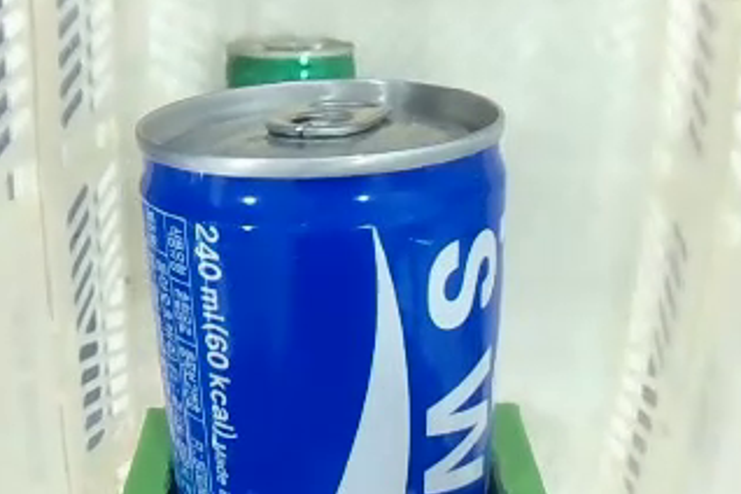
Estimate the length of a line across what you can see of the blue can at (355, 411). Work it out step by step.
Real size ≈ 4.4 cm
Edges: (167, 418), (491, 406)
Size in the image = √((491 - 167)² + (418 - 406)²) = 324 px
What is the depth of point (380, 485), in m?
0.105
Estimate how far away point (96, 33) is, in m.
0.338
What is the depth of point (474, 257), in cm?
10.0
